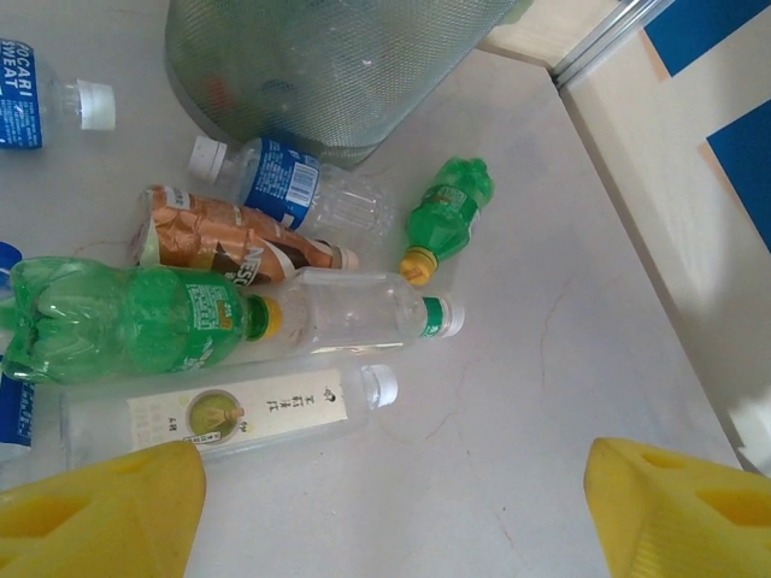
Seen from the wrist camera, the white cap at x=98, y=96 sits off the gripper axis vertically, at 52 mm up.
Moving straight along its axis, the tool tip reaches the level of the white cap at x=98, y=96 after 260 mm.
Horizontally, the white cap at x=98, y=96 is offset from the gripper to the left.
Looking down the gripper's axis, the fingertips are behind the white-labelled bottle at x=236, y=408 by 139 mm.
The Euclidean distance from the gripper fingertips to the green bottle at x=440, y=225 is 346 mm.
